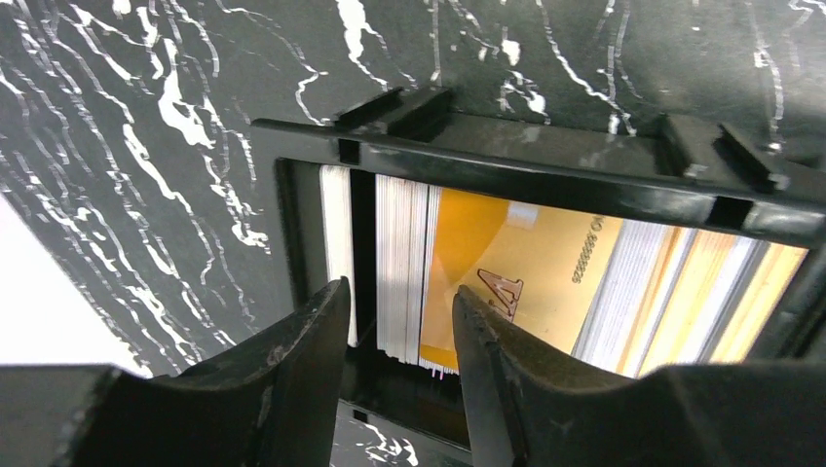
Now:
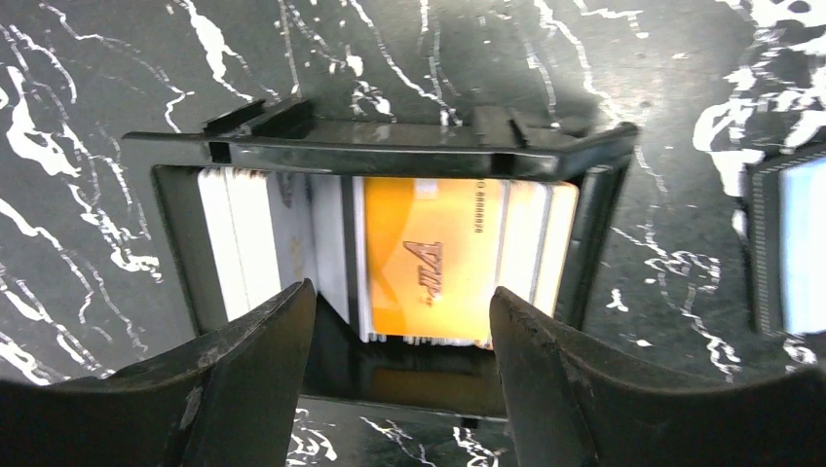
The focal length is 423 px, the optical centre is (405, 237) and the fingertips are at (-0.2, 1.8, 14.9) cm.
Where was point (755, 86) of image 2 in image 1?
out of view
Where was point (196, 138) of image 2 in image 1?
[325, 132]
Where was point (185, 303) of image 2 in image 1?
[290, 286]
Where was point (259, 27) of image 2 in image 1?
[405, 3]
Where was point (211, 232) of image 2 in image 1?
[327, 231]
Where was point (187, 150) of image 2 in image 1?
[314, 144]
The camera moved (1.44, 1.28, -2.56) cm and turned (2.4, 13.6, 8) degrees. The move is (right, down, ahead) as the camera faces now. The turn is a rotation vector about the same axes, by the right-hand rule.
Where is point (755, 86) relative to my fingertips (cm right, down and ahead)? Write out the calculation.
Match in image 1: out of view, so can't triangulate
Estimated depth ≈ 17.5 cm
Right of the camera ≈ 14.7 cm
Down from the camera ≈ -6.4 cm
From the fingertips = (right, down, depth) - fingertips = (14.7, -6.4, 17.5) - (-0.2, 1.8, 14.9) = (14.9, -8.2, 2.6) cm
Between the fingers? no
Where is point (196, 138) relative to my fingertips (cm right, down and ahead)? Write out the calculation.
Match in image 1: (325, 132)
Lens distortion: small
Without the rotation = (325, 132) rotated by (-2.4, -13.6, -8) degrees = (201, 163)
Disparity in y = 163 - 138 = 25 px
Pixels from centre = 163 - 237 = -74 px
Depth = (focal length * move down - pixels from centre * move ahead) / disparity = (423 * 1.28 - (-74) * (-2.56)) / 25 = (541.44 - 189.44) / 25 = 352 / 25 = 14.1 cm
Right of the camera = (x - centre x) * depth / focal length = (196 - 405) * 14.1 / 423 = -7.0 cm
Down from the camera = (y - centre y) * depth / focal length = (138 - 237) * 14.1 / 423 = -3.3 cm
From the fingertips = (right, down, depth) - fingertips = (-7.0, -3.3, 14.1) - (-0.2, 1.8, 14.9) = (-6.8, -5.1, -0.8) cm
Between the fingers? no
